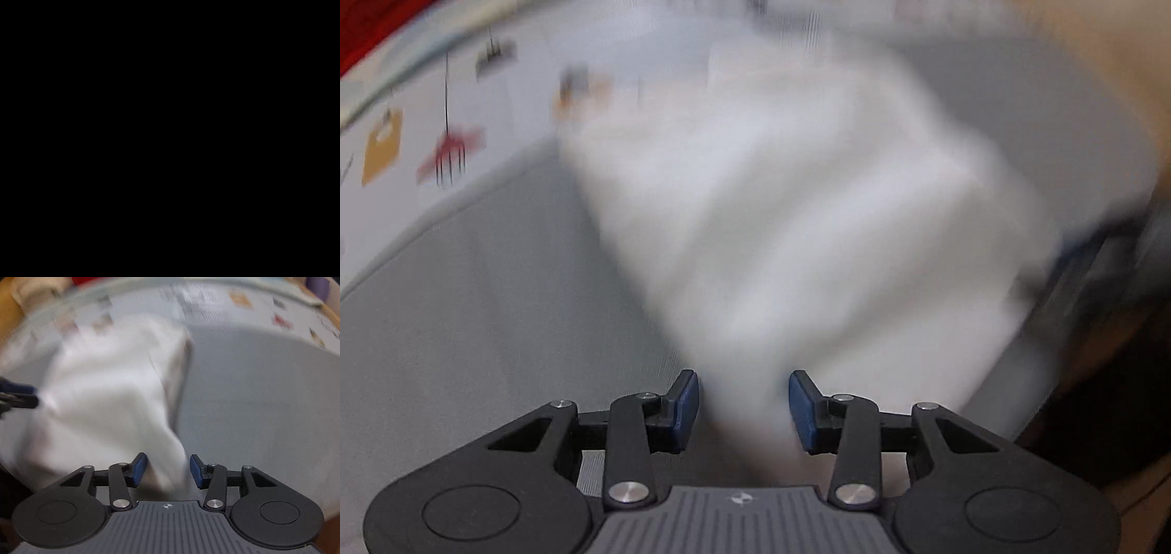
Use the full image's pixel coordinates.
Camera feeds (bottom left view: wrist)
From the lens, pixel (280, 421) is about 7.6 inches away.
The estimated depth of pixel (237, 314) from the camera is 12.4 inches.
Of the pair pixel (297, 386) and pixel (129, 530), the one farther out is pixel (297, 386).
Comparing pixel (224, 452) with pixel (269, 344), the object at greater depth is pixel (269, 344).
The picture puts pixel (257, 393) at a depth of 8.5 inches.
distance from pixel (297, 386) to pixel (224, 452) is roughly 7.5 inches
